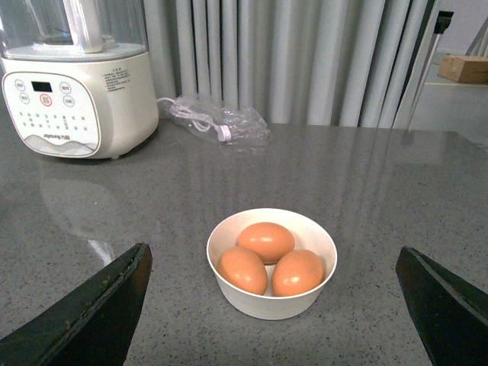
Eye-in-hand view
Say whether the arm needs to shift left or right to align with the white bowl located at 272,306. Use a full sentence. Measured against the claw, the white bowl located at 272,306 lies right.
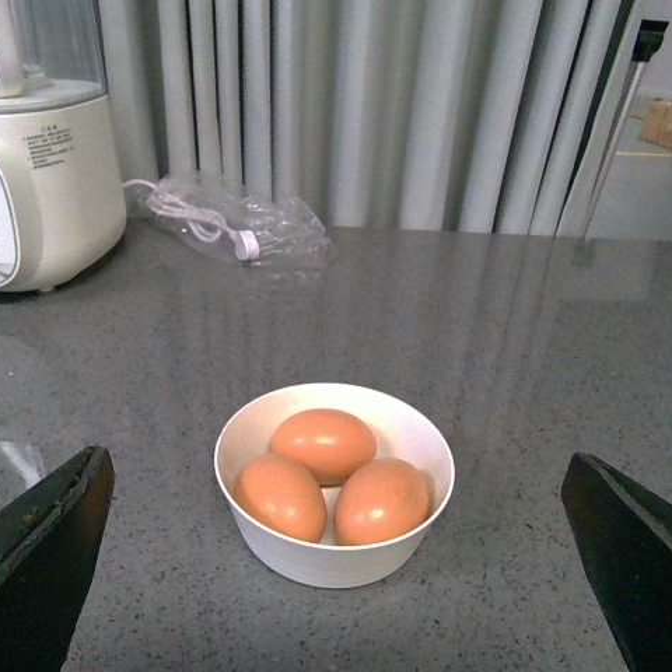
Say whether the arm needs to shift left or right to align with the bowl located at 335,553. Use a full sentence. Measured against the claw, the bowl located at 335,553 lies right.
